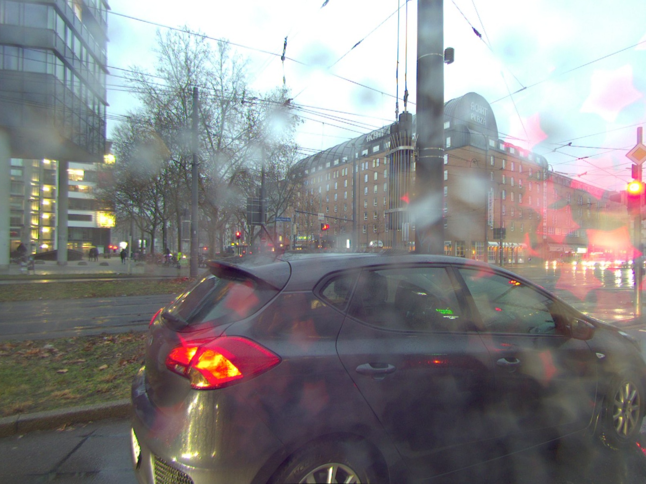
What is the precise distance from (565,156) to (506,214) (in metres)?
69.8

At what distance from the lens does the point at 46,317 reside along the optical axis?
8.94 meters

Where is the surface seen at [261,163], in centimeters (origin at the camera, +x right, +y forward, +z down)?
(-584, 3835, -728)

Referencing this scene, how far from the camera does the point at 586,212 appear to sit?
10.7 m

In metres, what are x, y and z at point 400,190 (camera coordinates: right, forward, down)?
(1.18, 6.03, -0.76)

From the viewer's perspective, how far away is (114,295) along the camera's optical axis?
44.3 ft

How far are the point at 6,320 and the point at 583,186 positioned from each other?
14.3 m

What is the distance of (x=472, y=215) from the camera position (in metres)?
67.0

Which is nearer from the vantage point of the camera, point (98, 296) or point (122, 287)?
point (98, 296)

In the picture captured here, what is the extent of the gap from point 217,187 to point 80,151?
12530mm

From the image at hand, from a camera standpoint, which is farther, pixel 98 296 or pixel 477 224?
pixel 477 224

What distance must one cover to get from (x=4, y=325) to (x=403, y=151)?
8.37 meters

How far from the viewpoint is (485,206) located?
69324 millimetres

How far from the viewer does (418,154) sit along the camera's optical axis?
6258 millimetres

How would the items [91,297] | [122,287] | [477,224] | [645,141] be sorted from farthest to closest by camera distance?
[477,224]
[122,287]
[91,297]
[645,141]

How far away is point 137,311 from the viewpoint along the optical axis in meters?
9.97

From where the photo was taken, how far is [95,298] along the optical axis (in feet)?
41.0

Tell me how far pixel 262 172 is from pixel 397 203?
34.0 meters

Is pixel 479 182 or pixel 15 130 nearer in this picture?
pixel 15 130

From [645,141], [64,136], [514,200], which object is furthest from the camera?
[514,200]

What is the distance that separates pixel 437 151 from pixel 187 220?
16.6 meters

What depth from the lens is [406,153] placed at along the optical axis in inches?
241

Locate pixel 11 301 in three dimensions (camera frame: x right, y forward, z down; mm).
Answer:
(-8884, 11512, 1647)
